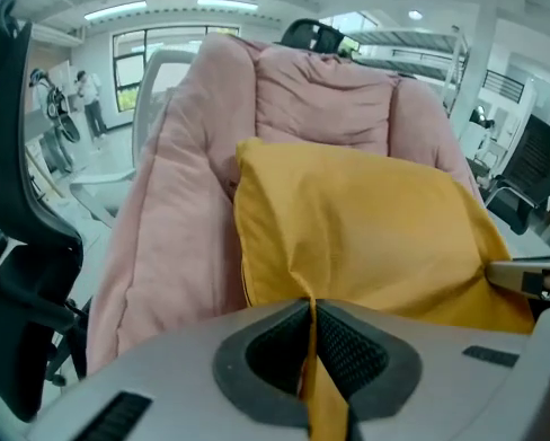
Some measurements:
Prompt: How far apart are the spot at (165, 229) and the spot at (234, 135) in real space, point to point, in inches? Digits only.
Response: 8

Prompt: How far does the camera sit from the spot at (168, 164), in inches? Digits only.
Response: 8

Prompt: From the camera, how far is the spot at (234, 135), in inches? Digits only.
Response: 11

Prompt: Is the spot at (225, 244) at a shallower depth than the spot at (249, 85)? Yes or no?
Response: Yes.

